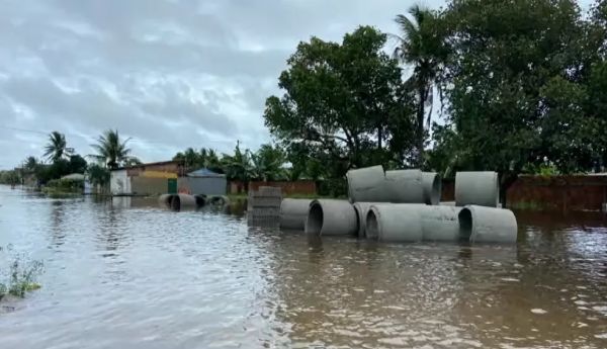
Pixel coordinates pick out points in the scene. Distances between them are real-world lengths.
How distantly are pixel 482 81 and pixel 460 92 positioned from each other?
934 millimetres

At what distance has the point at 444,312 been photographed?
6.47 meters

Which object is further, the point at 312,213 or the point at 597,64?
the point at 597,64

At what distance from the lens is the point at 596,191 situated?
27734mm

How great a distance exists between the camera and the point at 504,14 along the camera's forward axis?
2241 centimetres

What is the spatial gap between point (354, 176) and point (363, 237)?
2.29 metres

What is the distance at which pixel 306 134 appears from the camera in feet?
106

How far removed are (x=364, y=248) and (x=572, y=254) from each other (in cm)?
433

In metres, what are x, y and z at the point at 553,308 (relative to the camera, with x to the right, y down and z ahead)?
(3.01, 1.61, 6.74)

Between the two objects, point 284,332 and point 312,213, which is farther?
point 312,213

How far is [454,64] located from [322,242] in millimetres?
14563

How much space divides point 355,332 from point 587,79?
19.8 metres

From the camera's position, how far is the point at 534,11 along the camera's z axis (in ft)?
72.3

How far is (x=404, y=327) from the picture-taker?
5.78 meters

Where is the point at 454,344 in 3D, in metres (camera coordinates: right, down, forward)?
(1.40, 1.58, 5.20)

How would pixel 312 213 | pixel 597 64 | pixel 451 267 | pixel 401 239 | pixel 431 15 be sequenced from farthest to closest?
1. pixel 431 15
2. pixel 597 64
3. pixel 312 213
4. pixel 401 239
5. pixel 451 267

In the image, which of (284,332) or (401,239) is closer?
(284,332)

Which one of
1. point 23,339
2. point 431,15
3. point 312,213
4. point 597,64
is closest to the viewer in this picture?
point 23,339

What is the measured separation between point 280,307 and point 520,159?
17.8m

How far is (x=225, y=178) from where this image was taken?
142ft

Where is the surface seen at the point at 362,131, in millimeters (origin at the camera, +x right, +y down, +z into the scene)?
(3347, -2460, 31688)

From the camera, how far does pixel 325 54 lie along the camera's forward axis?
3020 cm

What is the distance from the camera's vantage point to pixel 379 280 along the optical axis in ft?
27.7
